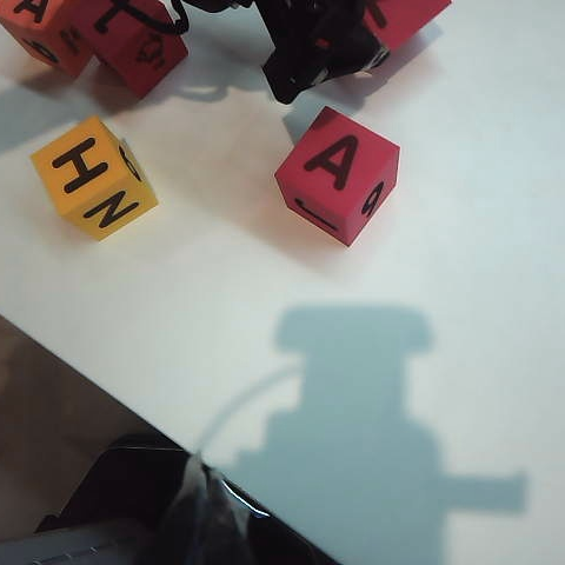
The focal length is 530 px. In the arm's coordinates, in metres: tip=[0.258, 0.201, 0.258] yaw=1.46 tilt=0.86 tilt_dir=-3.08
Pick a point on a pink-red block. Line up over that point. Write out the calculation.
Pink-red block: pixel (39, 24)
Where the gripper would land: (322, 458)
Gap right in the picture ≈ -0.181 m
Gap up in the picture ≈ 0.278 m
Picture right, in the arm's axes = (cos(yaw), sin(yaw)) = (cos(1.46), sin(1.46)) = (0.111, 0.994)
Picture up, in the arm's axes = (-sin(yaw), cos(yaw)) = (-0.994, 0.111)
Move = gap right · picture right + gap up · picture up = -0.181 · (0.111, 0.994) + 0.278 · (-0.994, 0.111) = (-0.296, -0.149) m
Goal = tip + move = (0.258, 0.201) + (-0.296, -0.149) = (-0.038, 0.052) m
Length of the move = √((-0.296)² + (-0.149)²) = 0.331 m
Lined up before moving (within 0.02 m)? 0.331 ≥ 0.02, so no
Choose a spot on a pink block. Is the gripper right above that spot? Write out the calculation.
Pink block: pixel (337, 177)
Where the gripper would land: (322, 458)
Gap right in the picture ≈ 0.017 m
Gap up in the picture ≈ 0.150 m
Picture right, in the arm's axes = (cos(yaw), sin(yaw)) = (cos(1.46), sin(1.46)) = (0.111, 0.994)
Picture up, in the arm's axes = (-sin(yaw), cos(yaw)) = (-0.994, 0.111)
Move = gap right · picture right + gap up · picture up = 0.017 · (0.111, 0.994) + 0.150 · (-0.994, 0.111) = (-0.147, 0.034) m
Goal = tip + move = (0.258, 0.201) + (-0.147, 0.034) = (0.111, 0.235) m
Length of the move = √((-0.147)² + 0.034²) = 0.151 m
Lined up (within 0.02 m)? 0.151 ≥ 0.02, so no
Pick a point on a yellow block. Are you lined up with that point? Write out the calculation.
Yellow block: pixel (91, 173)
Where the gripper would land: (322, 458)
Gap right in the picture ≈ -0.133 m
Gap up in the picture ≈ 0.164 m
Picture right, in the arm's axes = (cos(yaw), sin(yaw)) = (cos(1.46), sin(1.46)) = (0.111, 0.994)
Picture up, in the arm's axes = (-sin(yaw), cos(yaw)) = (-0.994, 0.111)
Move = gap right · picture right + gap up · picture up = -0.133 · (0.111, 0.994) + 0.164 · (-0.994, 0.111) = (-0.178, -0.114) m
Goal = tip + move = (0.258, 0.201) + (-0.178, -0.114) = (0.080, 0.087) m
Length of the move = √((-0.178)² + (-0.114)²) = 0.211 m
Lined up (within 0.02 m)? 0.211 ≥ 0.02, so no
